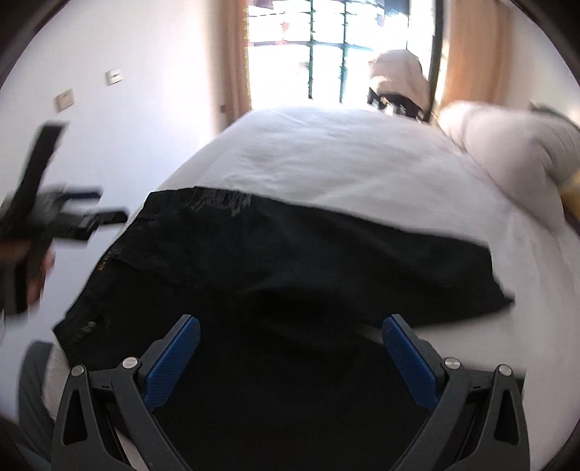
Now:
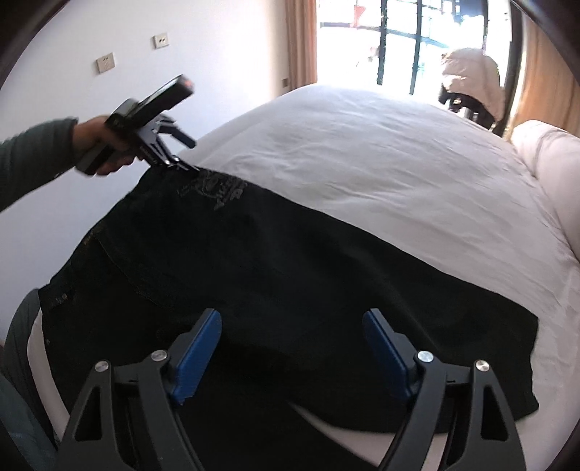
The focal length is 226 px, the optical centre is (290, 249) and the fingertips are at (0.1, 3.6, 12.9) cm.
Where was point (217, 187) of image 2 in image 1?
[226, 200]
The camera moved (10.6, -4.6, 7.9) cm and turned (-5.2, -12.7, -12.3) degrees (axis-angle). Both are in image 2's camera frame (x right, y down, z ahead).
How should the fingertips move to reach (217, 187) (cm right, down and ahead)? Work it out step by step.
Match in image 1: (226, 200)
Lens distortion: small
Without the rotation = (226, 200) rotated by (5.2, 12.7, 12.3) degrees = (290, 173)
Parallax in x = 290 - 217 = 73 px
Pixels from centre = 290 - 290 = 0 px
Depth = (focal length * move right - pixels from centre * move ahead) / parallax = (226 * 10.6 - 0 * 7.9) / 73 = (2395.6 - 0) / 73 = 2395.6 / 73 = 32.8 cm
Right of the camera ≈ -11.5 cm
Down from the camera ≈ -9.7 cm
From the fingertips = (right, down, depth) - fingertips = (-11.5, -9.7, 32.8) - (0.1, 3.6, 12.9) = (-11.6, -13.3, 19.9) cm
Between the fingers? no
